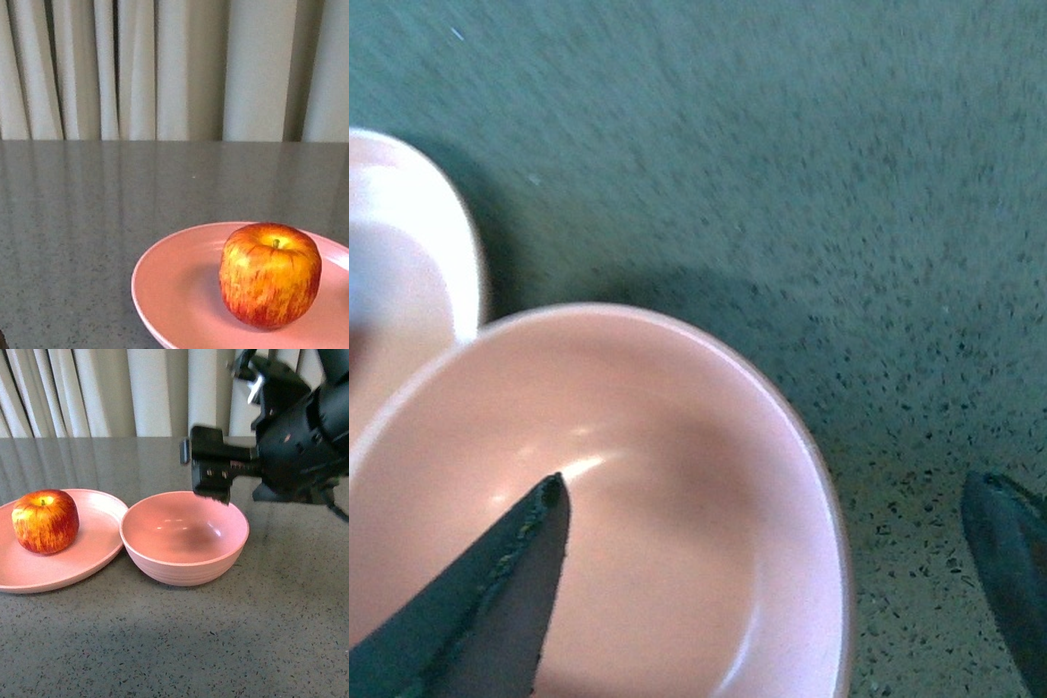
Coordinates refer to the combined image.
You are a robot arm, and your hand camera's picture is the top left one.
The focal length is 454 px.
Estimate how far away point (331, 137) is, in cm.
72.5
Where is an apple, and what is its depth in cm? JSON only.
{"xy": [271, 276], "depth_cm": 28.9}
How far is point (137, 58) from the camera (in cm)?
64.4
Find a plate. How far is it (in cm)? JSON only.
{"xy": [183, 312], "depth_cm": 33.9}
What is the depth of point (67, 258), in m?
0.415
